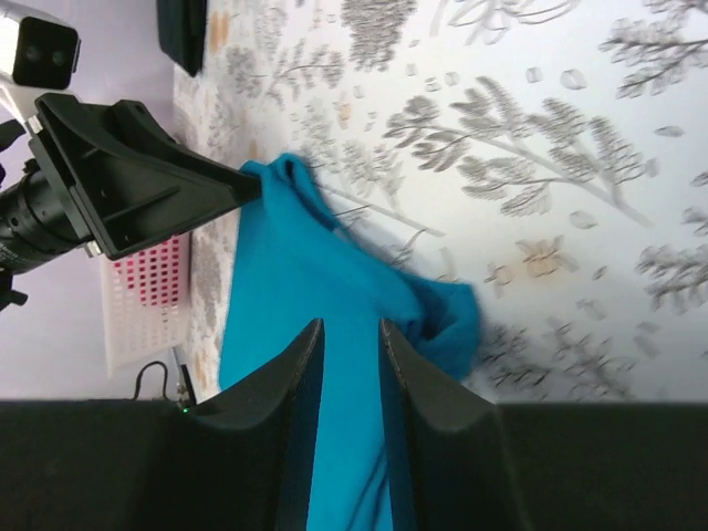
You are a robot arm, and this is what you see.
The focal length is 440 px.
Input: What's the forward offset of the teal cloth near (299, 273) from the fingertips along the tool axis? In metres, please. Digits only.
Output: 0.072
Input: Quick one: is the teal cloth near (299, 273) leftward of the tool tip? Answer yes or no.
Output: yes
